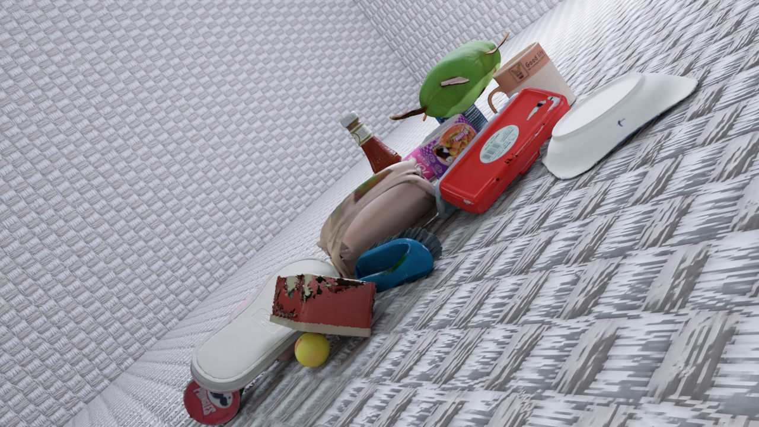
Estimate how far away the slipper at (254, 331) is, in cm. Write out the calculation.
Edge pixels: (201, 387), (331, 264)
Real size across the line of sight ≈ 24.6 cm
Size in the image = √((331 − 201)² + (387 − 264)²) = 179 px
Focal length ≈ 540 px
Distance from the camera = focal length × real size / size in the image = 540 × 24.6 / 179 = 74.2 cm
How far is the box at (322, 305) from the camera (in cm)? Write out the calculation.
Edge pixels: (273, 298), (373, 309)
Real size across the line of sight ≈ 11.8 cm
Size in the image = √((373 − 273)² + (309 − 298)²) = 101 px
Distance from the camera = focal length × real size / size in the image = 540 × 11.8 / 101 = 63.1 cm
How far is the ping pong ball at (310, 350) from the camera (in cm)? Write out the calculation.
Edge pixels: (294, 349), (330, 349)
Real size across the line of sight ≈ 4.1 cm
Size in the image = 330 − 294 = 36 px
Distance from the camera = focal length × real size / size in the image = 540 × 4.1 / 36 = 61.5 cm
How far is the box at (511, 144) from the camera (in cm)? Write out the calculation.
Edge pixels: (558, 93), (443, 217)
Real size across the line of sight ≈ 22.7 cm
Size in the image = √((558 − 443)² + (217 − 93)²) = 169 px
Distance from the camera = focal length × real size / size in the image = 540 × 22.7 / 169 = 72.5 cm
